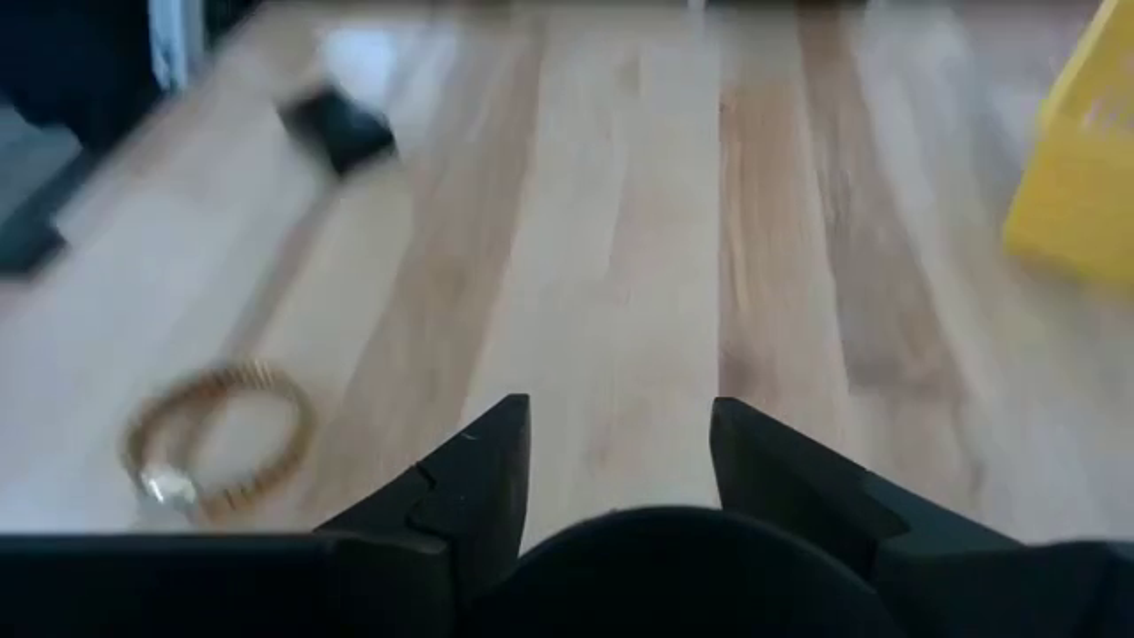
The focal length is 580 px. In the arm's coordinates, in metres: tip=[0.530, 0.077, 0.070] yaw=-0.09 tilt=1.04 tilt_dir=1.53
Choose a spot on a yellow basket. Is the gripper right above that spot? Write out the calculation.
Yellow basket: pixel (1069, 227)
Where the gripper would land: (627, 551)
Gap right in the image ≈ 0.163 m
Gap up in the image ≈ 0.100 m
Image right, in the arm's axes = (cos(yaw), sin(yaw)) = (cos(-0.09), sin(-0.09)) = (0.996, -0.090)
Image up, in the arm's axes = (-sin(yaw), cos(yaw)) = (0.090, 0.996)
Move = gap right * image right + gap up * image up = 0.163 * (0.996, -0.090) + 0.100 * (0.090, 0.996) = (0.171, 0.085) m
New position = tip + move = (0.530, 0.077) + (0.171, 0.085) = (0.701, 0.162) m
Length of the move = sqrt(0.171^2 + 0.085^2) = 0.191 m
Lined up (within 0.02 m)? 0.191 >= 0.02, so no
